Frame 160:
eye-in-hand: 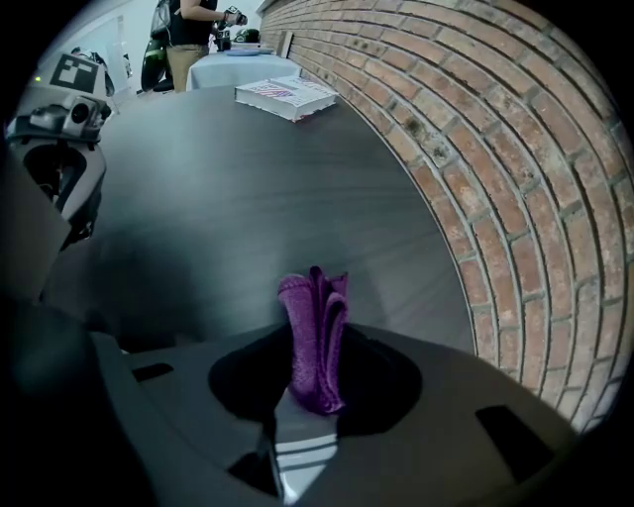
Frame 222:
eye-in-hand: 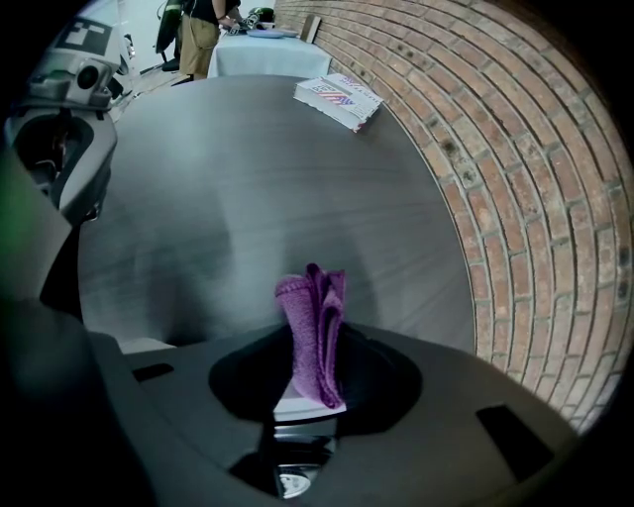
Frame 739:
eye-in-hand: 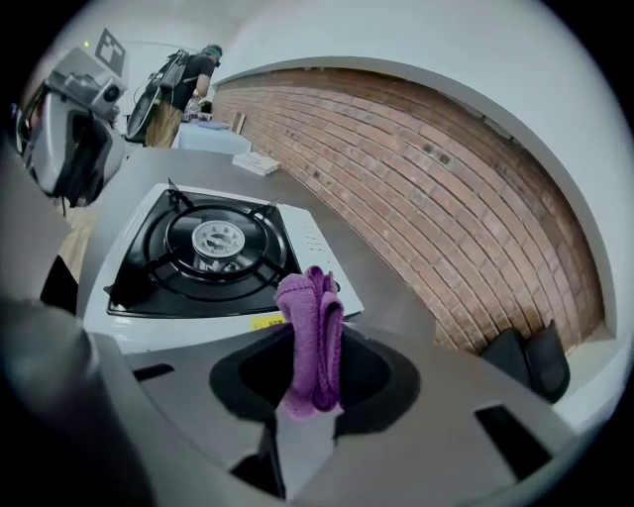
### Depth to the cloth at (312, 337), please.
Around 3.4 inches

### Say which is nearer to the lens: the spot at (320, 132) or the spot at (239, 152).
The spot at (320, 132)

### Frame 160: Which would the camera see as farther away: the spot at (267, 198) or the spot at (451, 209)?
The spot at (451, 209)

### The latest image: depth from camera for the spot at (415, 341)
Around 13.2 inches

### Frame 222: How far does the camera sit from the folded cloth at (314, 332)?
Around 3.4 inches

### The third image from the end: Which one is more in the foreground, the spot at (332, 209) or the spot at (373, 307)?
The spot at (373, 307)

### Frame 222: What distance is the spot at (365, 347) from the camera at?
Around 2.6 inches

